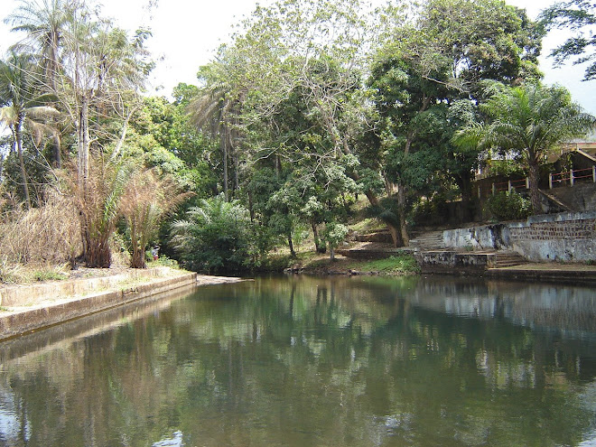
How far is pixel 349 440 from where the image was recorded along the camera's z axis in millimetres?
3965

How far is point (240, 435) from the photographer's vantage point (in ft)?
13.4

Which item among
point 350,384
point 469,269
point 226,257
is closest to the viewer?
point 350,384

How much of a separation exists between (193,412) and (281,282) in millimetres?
16189

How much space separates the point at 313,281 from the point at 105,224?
926 centimetres

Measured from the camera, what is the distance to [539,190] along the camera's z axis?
21062mm

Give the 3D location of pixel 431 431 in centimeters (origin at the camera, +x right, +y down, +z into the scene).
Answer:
(110, 172, 412)

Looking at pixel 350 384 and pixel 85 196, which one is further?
pixel 85 196

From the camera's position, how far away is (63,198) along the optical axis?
537 inches

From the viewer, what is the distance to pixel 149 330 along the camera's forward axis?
9086 mm

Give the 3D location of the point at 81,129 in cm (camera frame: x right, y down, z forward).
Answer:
(-666, -289, 1534)

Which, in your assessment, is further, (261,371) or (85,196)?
(85,196)

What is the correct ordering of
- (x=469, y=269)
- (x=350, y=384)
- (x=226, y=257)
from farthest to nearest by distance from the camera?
(x=226, y=257)
(x=469, y=269)
(x=350, y=384)

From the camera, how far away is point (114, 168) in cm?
1529

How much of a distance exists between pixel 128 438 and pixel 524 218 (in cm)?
2023

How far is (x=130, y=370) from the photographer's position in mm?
6254

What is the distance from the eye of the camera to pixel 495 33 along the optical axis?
22406mm

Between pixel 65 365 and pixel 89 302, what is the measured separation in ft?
15.5

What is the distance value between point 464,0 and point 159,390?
74.3 ft

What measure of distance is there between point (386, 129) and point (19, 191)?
62.0ft

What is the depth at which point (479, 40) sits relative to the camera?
867 inches

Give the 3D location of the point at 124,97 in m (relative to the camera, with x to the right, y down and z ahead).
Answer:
(-6.88, -5.00, 19.73)

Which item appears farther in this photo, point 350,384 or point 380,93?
point 380,93
